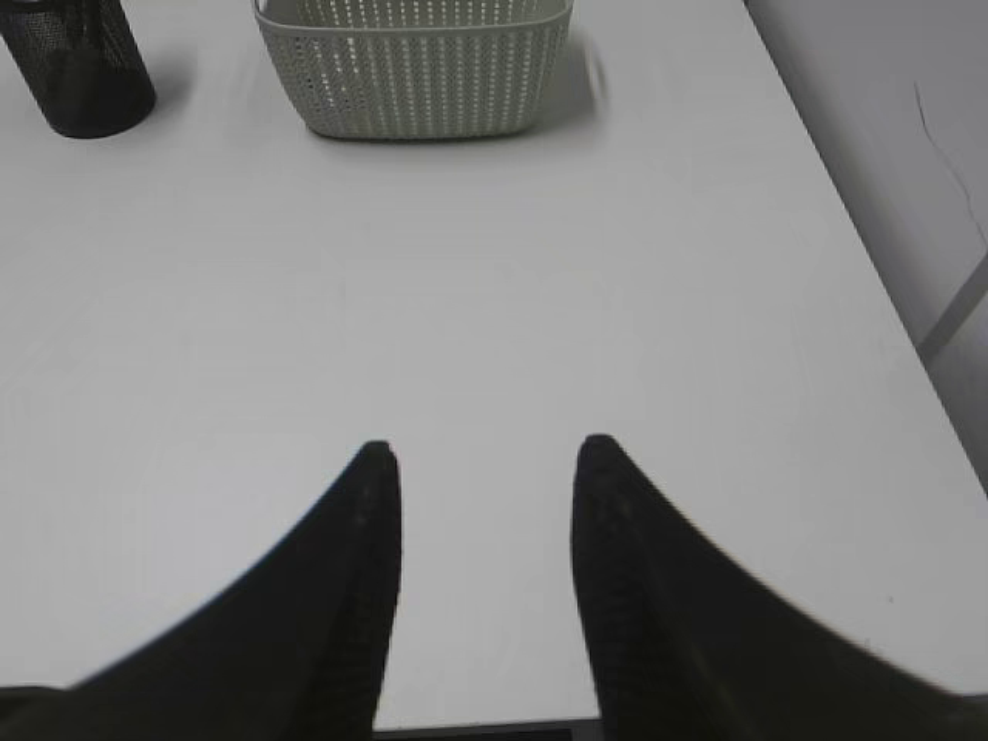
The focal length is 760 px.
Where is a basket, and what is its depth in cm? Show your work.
Pixel: (368, 68)
Edges: (277, 69), (553, 69)
Span in pixels = 553 − 277 = 276 px
True span ≈ 18.2 cm
Distance = focal length × true span / span in pixels = 760 × 18.2 / 276 = 50.1 cm
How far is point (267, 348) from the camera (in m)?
0.421
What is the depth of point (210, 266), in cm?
46.1
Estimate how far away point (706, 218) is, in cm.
49.3
